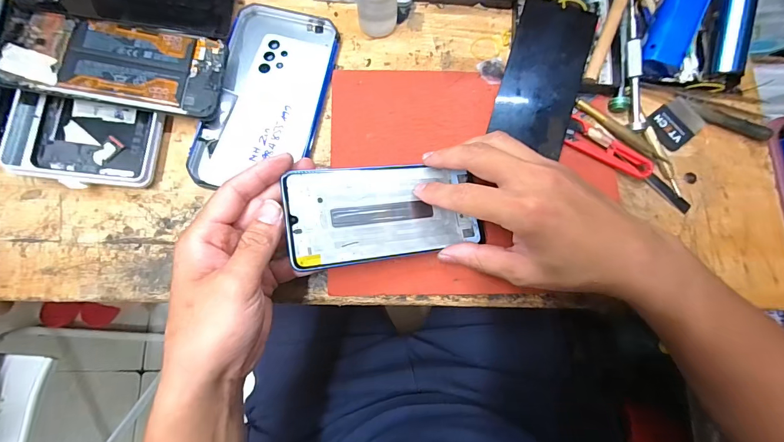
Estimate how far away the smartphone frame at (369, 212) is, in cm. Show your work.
Edges: (287, 249), (482, 225)
True span parallel to the image plane ≈ 15.3 cm
Span in the image = sqrt((482 - 287)^2 + (249 - 225)^2) = 196 px
Focal length ≈ 370 px
Distance from the camera = focal length * true span / span in the image = 370 * 15.3 / 196 = 28.9 cm
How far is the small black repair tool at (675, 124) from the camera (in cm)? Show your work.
Edges: (657, 137), (694, 109)
True span parallel to the image plane ≈ 4.3 cm
Span in the image = sqrt((694 - 657)^2 + (137 - 109)^2) = 46 px
Distance from the camera = focal length * true span / span in the image = 370 * 4.3 / 46 = 34.6 cm
